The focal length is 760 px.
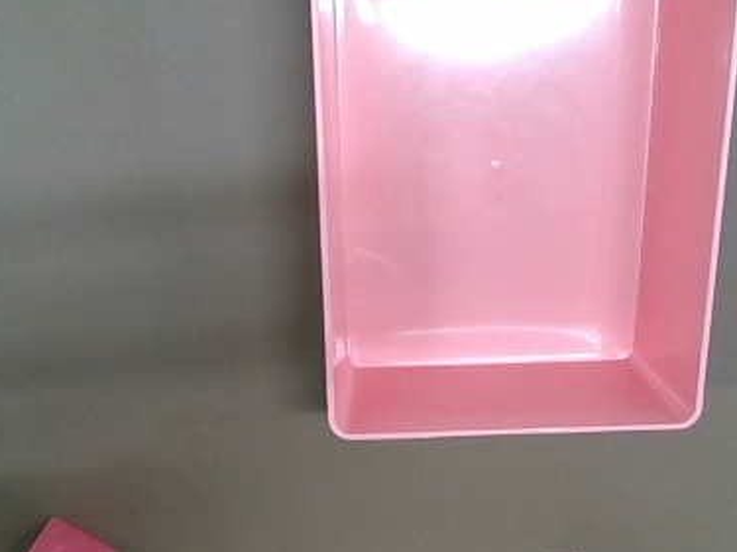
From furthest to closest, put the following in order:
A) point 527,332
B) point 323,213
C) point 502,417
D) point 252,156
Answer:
1. point 527,332
2. point 252,156
3. point 502,417
4. point 323,213

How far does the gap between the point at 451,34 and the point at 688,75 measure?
156 millimetres

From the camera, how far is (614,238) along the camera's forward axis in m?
0.559

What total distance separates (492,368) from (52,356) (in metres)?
0.337

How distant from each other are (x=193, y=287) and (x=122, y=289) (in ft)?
0.174

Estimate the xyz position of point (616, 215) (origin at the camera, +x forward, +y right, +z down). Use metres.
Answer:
(0.553, 0.180, -0.044)

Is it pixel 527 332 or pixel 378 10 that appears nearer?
pixel 378 10

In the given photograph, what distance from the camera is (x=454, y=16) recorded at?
517 mm

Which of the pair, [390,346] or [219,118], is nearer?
[219,118]

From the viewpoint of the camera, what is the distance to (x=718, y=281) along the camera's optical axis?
0.570 meters

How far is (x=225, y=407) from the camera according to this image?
1.945ft

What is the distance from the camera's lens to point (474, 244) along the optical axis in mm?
560

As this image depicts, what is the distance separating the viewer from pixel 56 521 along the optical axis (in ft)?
2.005

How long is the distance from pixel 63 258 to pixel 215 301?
0.115m

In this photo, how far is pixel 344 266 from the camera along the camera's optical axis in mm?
562

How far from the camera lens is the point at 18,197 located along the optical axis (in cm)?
54.7

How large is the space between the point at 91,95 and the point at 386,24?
20.9cm

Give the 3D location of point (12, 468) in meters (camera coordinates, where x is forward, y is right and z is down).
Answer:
(0.605, -0.286, 0.155)

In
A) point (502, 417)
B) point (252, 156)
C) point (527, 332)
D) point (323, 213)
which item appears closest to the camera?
point (323, 213)

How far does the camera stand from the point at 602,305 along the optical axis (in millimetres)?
572

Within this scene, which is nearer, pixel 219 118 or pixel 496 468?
pixel 219 118

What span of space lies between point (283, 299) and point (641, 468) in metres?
0.320

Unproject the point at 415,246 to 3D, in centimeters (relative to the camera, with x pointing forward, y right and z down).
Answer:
(56.0, 3.5, -2.1)
